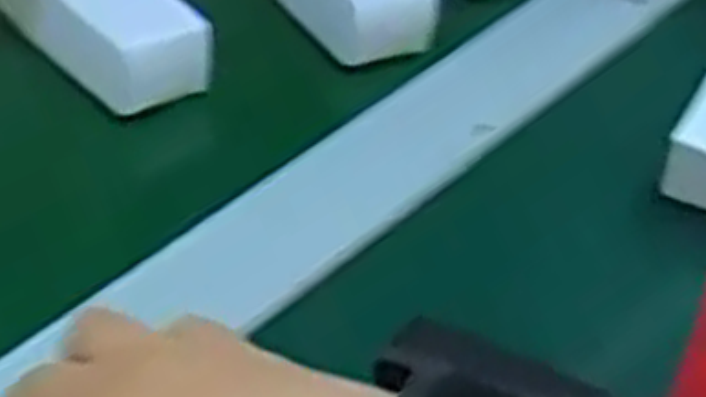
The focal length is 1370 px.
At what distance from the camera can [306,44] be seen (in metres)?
0.64

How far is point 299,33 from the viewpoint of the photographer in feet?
2.12

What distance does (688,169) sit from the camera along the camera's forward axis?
0.53m

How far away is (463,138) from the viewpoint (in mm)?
571

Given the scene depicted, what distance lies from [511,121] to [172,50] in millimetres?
146

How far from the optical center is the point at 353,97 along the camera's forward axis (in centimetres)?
60.9

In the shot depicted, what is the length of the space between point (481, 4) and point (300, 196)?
154mm

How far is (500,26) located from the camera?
643 millimetres

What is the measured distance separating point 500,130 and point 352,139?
0.07 m

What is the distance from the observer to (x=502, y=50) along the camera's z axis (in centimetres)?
61.9

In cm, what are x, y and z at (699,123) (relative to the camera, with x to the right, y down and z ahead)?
(13.2, -2.9, 52.3)

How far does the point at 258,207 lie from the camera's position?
23.13 inches

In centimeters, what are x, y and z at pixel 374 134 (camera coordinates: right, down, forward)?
(0.9, -2.8, 58.9)

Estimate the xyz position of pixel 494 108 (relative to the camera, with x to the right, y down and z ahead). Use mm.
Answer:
(60, -38, 578)

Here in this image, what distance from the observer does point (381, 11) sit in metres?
0.61
